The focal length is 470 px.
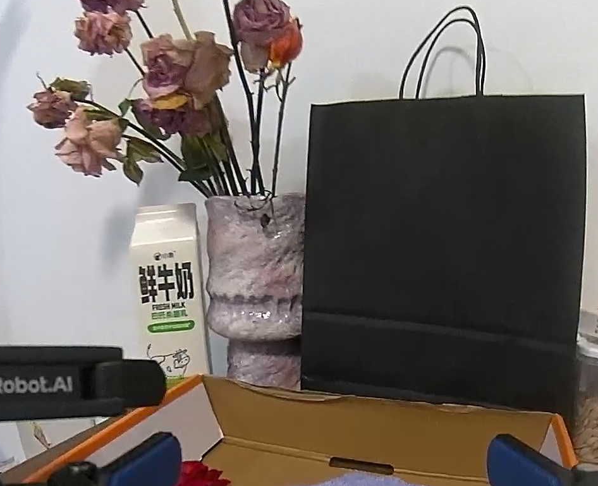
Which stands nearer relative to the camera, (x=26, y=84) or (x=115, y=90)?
(x=115, y=90)

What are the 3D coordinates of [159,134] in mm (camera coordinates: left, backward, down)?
(163, -528, -131)

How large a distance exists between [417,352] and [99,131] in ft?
1.213

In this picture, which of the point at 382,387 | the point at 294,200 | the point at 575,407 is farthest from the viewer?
the point at 294,200

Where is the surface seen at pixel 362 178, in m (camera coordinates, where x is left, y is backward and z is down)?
(-0.055, -0.414, -0.058)

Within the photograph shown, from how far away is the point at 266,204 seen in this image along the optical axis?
0.450 meters

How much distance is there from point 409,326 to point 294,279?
12.8 cm

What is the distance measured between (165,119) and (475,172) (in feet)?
0.890

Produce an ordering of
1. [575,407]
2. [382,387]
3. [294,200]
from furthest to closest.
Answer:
[294,200]
[382,387]
[575,407]

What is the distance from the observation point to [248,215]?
0.458 metres

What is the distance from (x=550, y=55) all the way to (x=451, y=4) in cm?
12.2

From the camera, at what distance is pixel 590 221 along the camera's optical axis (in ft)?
1.335

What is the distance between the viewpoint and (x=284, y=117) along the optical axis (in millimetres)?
567

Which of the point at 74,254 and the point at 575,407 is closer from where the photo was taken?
the point at 575,407

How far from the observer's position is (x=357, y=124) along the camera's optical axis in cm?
41.5

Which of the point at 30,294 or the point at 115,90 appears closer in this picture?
the point at 115,90

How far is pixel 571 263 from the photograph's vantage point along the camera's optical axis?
315mm

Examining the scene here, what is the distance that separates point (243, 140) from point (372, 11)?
0.707ft

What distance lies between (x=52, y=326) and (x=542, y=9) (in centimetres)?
99.9

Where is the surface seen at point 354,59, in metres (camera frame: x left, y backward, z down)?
(-0.060, -0.520, -0.217)

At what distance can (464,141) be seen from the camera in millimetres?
362

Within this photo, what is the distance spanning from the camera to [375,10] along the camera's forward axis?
1.643 feet

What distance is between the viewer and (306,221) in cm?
44.5
